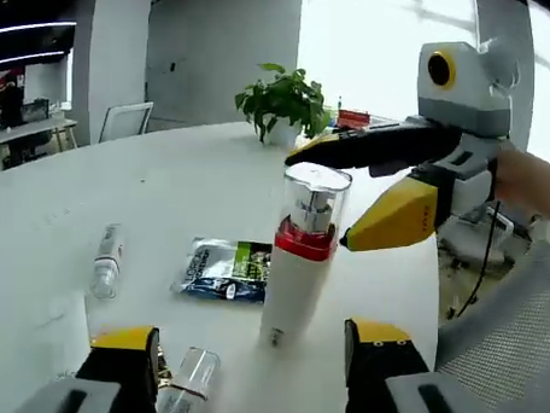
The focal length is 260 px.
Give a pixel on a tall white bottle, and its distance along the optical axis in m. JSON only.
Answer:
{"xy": [296, 268], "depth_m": 0.157}

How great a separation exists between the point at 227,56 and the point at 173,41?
0.988m

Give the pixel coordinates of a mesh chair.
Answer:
(534, 329)

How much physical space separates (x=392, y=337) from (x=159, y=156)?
0.785 metres

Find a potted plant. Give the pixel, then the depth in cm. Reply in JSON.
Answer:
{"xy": [281, 102], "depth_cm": 88.8}

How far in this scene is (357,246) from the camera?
0.111 meters

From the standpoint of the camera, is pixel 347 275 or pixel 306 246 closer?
pixel 306 246

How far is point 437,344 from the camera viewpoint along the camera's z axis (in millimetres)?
220

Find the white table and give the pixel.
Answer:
(16, 220)

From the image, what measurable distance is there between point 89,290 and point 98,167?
0.514 meters

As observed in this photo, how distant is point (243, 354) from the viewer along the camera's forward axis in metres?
0.203

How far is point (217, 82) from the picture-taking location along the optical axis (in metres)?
2.710

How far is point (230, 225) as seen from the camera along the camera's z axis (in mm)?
408

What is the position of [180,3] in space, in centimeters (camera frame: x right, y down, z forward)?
(-122.0, -282.8, 251.5)

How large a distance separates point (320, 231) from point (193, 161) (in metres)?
0.630

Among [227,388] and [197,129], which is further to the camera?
[197,129]

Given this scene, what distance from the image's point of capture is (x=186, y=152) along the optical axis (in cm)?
78.2

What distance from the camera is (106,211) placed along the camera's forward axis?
1.276ft

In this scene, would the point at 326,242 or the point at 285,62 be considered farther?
the point at 285,62

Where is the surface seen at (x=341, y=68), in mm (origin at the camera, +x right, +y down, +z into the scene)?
(671, -1318, 2147)

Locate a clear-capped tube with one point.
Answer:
[182, 407]

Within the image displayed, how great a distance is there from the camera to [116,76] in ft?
6.875

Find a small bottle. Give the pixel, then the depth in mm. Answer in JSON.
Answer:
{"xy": [106, 260], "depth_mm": 243}
